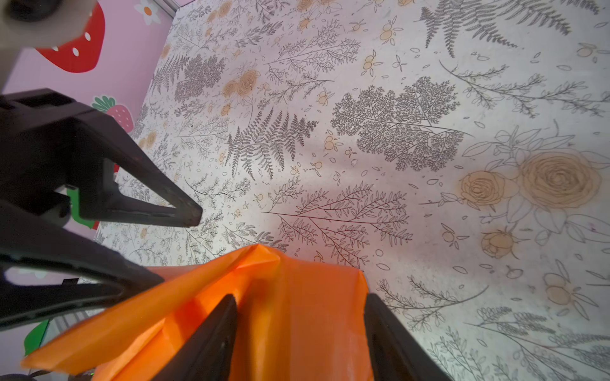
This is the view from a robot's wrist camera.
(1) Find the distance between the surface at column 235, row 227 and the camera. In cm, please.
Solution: 29.1cm.
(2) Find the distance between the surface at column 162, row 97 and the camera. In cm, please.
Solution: 49.8cm.
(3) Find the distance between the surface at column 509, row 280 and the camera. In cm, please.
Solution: 15.1cm.
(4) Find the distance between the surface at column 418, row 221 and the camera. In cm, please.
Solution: 18.6cm.
